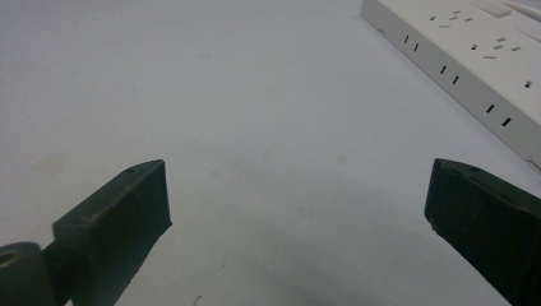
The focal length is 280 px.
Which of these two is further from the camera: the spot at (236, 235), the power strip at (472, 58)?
power strip at (472, 58)
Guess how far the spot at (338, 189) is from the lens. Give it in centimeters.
16.1
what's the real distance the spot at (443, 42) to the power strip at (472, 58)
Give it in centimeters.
2.4
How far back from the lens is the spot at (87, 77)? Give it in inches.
9.4
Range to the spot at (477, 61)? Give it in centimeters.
18.8
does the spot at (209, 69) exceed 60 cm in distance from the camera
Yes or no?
No
